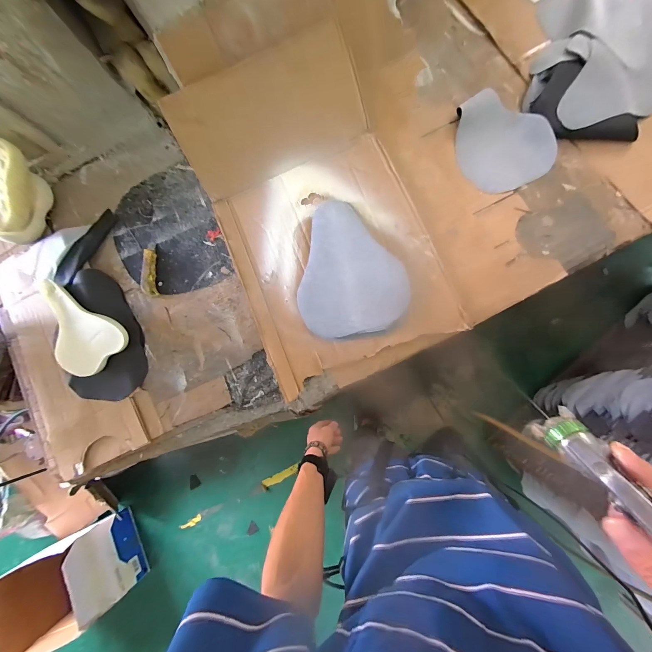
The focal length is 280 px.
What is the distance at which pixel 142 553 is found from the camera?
4.842 feet

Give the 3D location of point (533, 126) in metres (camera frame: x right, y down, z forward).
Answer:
(0.524, -0.505, 0.707)

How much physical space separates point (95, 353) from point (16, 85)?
2.045 feet

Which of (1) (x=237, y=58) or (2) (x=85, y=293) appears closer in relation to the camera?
(1) (x=237, y=58)

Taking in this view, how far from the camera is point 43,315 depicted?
0.769 meters

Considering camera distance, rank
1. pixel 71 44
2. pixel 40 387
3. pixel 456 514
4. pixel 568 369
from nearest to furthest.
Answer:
1. pixel 456 514
2. pixel 71 44
3. pixel 40 387
4. pixel 568 369

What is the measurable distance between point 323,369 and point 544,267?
58.3cm

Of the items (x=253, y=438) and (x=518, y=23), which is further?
(x=253, y=438)

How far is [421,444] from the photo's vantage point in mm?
1349

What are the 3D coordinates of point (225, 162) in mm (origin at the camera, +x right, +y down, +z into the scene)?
(-263, -427, 730)

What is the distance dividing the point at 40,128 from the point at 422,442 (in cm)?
171.1

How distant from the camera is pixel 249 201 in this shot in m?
0.749

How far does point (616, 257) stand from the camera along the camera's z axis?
136.5cm

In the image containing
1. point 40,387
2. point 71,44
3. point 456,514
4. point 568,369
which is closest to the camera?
point 456,514

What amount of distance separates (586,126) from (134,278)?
1254 millimetres

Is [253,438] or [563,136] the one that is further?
[253,438]

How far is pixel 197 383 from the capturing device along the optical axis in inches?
28.38

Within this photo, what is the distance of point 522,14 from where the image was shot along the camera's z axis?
806 millimetres

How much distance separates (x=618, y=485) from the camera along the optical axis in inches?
6.79

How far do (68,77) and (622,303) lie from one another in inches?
86.51

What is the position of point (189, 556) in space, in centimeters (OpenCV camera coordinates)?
(-69.2, 116.5, 141.5)

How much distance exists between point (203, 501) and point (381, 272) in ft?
5.195

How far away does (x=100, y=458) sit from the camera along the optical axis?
0.735 m
